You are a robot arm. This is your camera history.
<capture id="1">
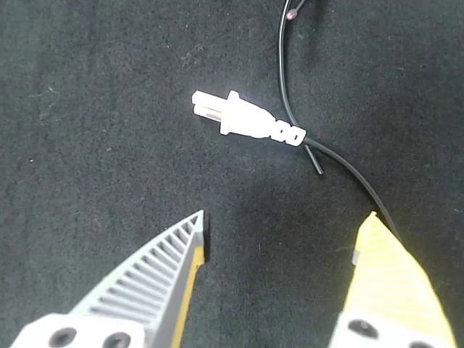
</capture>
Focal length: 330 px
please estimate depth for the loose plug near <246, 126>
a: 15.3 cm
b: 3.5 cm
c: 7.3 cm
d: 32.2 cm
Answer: a
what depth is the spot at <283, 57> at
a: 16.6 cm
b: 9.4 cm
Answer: a
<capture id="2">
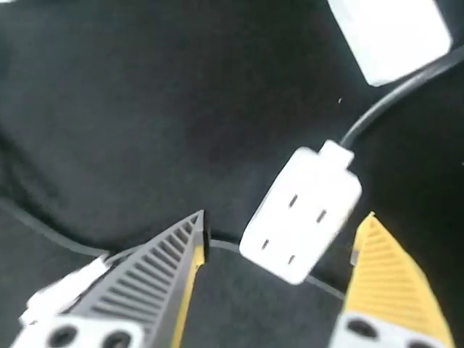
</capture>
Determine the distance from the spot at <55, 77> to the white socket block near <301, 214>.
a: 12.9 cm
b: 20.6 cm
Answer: a
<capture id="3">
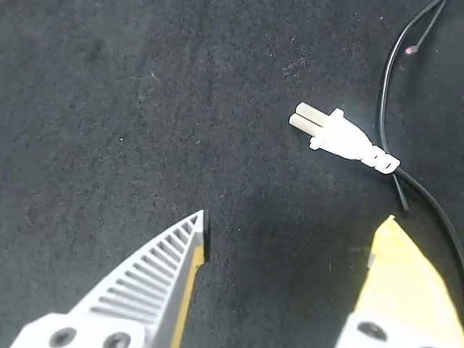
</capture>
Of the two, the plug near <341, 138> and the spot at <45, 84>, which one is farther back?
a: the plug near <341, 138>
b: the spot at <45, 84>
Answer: b
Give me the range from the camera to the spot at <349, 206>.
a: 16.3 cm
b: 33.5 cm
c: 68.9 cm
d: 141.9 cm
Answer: a
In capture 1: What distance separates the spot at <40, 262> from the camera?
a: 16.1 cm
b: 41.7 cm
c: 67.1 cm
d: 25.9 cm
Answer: a
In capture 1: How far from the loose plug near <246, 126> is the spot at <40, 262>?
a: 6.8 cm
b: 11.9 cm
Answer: b
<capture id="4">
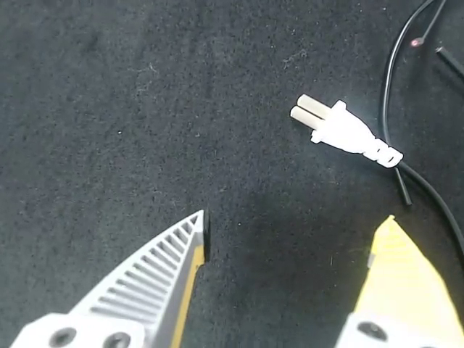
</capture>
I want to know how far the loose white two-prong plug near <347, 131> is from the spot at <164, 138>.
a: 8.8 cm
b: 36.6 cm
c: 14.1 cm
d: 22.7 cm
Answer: a
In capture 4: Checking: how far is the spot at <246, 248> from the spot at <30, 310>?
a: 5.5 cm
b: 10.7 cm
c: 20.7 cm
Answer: b
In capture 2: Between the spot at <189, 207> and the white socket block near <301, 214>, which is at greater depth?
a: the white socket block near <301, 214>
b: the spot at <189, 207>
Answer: b
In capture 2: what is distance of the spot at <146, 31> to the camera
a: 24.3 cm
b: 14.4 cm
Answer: b
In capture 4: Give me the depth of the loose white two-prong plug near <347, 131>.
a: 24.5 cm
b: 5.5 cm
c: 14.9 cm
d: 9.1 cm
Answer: c
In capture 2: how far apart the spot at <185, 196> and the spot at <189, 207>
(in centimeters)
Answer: 0.6 cm
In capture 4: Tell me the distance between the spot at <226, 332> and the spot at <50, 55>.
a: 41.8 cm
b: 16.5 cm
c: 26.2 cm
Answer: b
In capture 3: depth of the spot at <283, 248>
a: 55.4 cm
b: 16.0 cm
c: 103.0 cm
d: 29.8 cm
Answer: b
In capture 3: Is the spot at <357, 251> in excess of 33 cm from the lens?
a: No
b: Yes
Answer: a
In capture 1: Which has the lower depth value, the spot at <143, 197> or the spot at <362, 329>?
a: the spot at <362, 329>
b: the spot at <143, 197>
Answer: a
